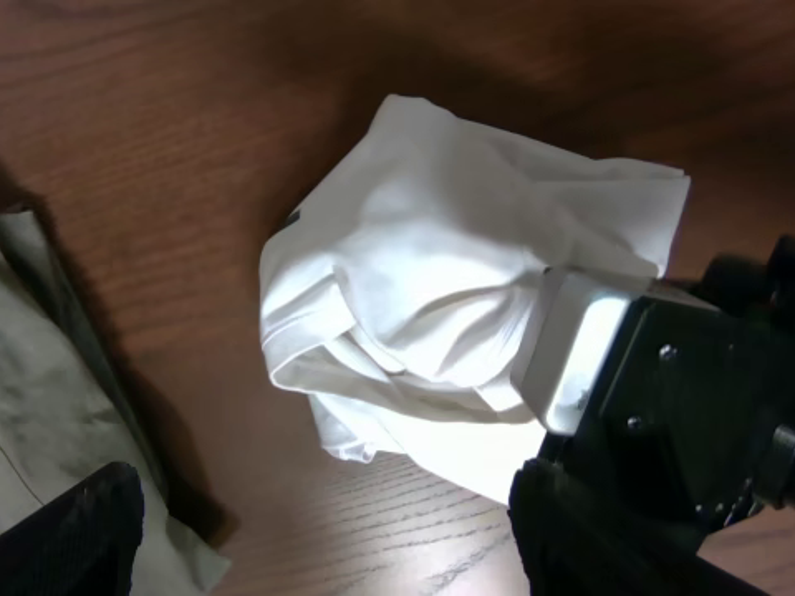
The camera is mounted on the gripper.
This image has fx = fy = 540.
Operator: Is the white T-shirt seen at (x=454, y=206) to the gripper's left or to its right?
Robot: right
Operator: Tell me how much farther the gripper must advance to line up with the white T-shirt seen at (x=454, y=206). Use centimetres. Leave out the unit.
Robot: 15.9
